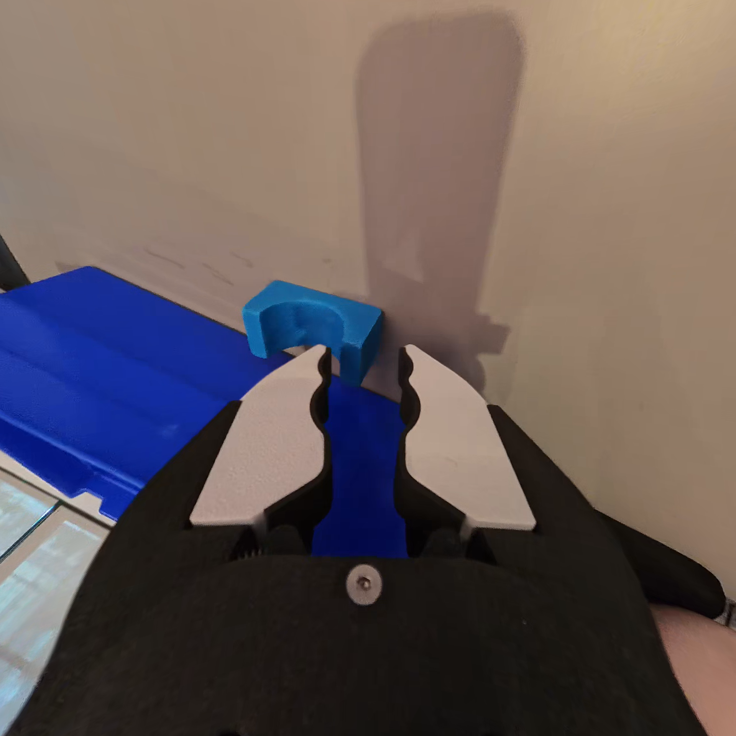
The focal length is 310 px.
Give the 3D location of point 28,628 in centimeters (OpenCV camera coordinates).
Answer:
(-198.5, 152.5, 180.6)

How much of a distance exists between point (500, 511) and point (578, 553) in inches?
0.57

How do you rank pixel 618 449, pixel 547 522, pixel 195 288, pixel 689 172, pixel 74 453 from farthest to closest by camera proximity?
pixel 195 288 → pixel 618 449 → pixel 74 453 → pixel 689 172 → pixel 547 522

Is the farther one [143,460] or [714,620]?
[714,620]

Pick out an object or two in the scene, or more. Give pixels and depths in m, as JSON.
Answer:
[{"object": "light blue arch block", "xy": [314, 324], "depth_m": 0.162}, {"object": "blue bin", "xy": [119, 382], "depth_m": 0.144}]

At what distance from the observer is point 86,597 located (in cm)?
5.0

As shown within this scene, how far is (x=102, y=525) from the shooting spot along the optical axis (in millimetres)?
2178

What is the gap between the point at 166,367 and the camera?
0.520 feet

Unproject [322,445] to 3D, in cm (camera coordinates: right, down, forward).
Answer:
(-1.2, 2.0, 7.9)

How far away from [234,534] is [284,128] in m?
0.133

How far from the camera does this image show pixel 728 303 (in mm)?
102

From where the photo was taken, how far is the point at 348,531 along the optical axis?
0.430 ft

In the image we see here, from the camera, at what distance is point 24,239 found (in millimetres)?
219

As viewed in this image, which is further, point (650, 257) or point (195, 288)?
point (195, 288)

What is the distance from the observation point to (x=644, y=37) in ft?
0.243

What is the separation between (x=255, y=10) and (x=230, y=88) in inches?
0.96

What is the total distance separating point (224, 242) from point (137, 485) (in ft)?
0.387

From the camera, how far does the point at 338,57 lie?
0.315 ft
